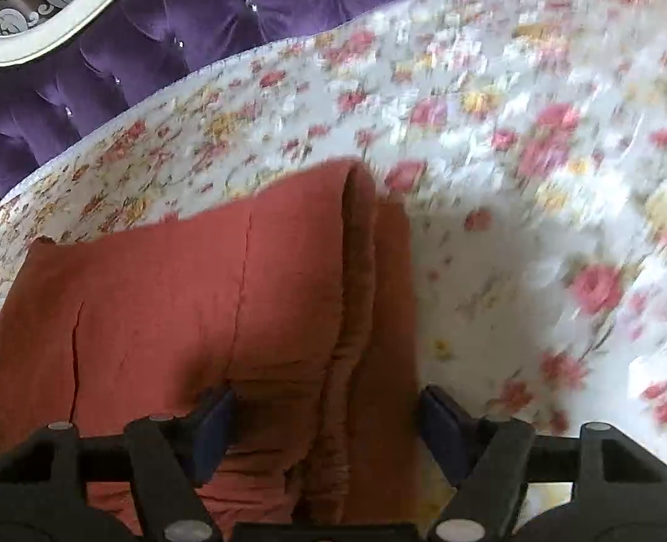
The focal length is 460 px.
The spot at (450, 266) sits 18.9 centimeters from the camera.
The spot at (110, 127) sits 48.4 centimeters from the camera.
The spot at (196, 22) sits 42.9 centimeters from the camera.
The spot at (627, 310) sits 14.5 centimeters from the camera.
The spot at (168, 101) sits 44.7 centimeters from the camera.
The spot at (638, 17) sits 24.8 centimeters from the camera.
